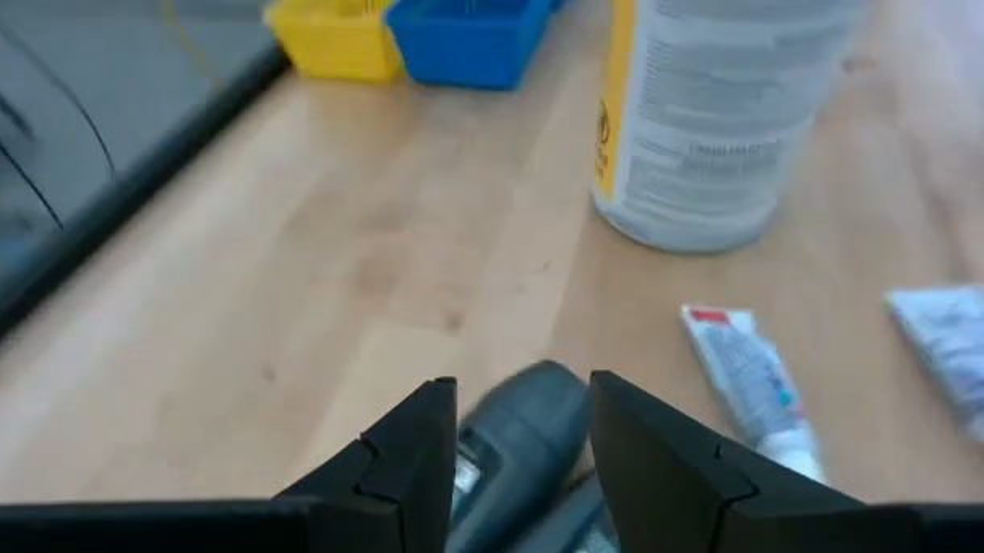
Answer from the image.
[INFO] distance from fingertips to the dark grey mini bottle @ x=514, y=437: 8.5cm
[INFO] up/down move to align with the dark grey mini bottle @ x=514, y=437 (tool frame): 5.6cm down
